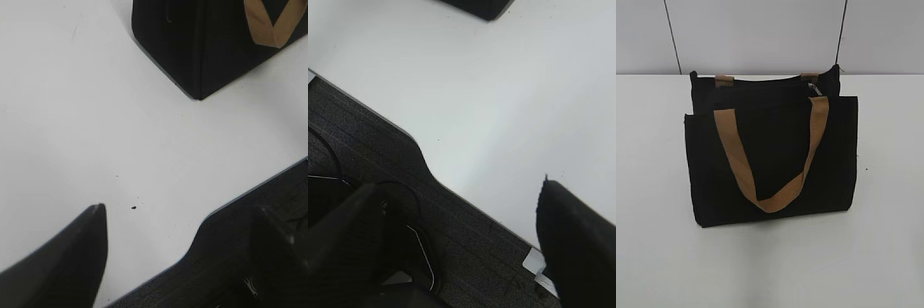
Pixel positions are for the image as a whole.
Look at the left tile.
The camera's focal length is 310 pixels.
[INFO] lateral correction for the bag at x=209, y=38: right
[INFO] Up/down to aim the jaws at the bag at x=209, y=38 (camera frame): up
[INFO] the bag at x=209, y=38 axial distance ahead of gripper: 26 cm
